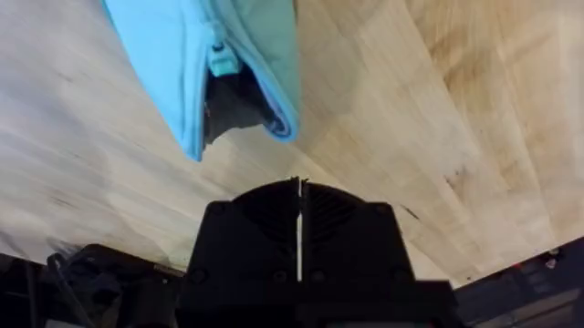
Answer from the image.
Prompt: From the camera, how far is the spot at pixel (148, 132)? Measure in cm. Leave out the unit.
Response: 27

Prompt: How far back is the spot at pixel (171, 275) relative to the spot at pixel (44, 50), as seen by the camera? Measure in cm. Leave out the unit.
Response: 23

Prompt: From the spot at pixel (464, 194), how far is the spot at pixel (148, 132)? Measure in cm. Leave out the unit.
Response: 38

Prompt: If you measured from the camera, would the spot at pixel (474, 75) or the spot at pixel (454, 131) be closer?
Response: spot at pixel (474, 75)

